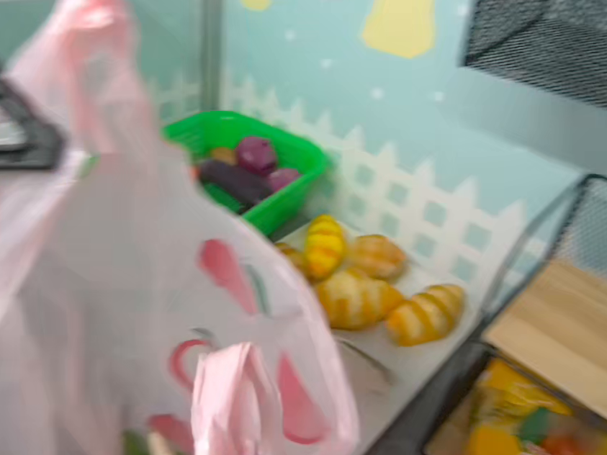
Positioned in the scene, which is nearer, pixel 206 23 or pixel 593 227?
pixel 593 227

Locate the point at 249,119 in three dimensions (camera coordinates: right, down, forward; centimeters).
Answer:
(-10.1, -17.8, 84.2)

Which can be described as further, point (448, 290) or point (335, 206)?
point (335, 206)

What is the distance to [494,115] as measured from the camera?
599 mm

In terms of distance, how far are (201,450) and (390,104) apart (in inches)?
25.45

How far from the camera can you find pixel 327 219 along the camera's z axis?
2.410ft

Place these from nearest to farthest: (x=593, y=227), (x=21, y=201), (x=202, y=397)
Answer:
(x=202, y=397) < (x=21, y=201) < (x=593, y=227)

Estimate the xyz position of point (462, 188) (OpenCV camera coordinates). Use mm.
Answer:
(198, -48, 656)

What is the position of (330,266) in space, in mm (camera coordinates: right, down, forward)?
(31, 49, 675)

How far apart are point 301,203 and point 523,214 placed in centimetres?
30.8

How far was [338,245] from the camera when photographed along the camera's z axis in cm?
69.9

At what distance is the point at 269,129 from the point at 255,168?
0.09 metres

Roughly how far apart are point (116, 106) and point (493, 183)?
0.53 metres

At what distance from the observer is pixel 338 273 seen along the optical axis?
0.63 meters

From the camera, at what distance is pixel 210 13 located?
32.77 inches

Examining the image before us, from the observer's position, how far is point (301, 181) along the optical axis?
0.70 meters

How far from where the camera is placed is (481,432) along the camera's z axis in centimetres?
43.8

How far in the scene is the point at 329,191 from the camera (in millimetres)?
813

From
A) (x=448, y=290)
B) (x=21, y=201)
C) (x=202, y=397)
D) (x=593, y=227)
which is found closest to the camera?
(x=202, y=397)

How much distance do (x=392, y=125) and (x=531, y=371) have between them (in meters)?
0.39

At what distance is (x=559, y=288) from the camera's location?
469 millimetres

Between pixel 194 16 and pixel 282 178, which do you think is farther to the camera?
pixel 194 16

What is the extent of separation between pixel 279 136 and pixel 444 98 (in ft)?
0.92
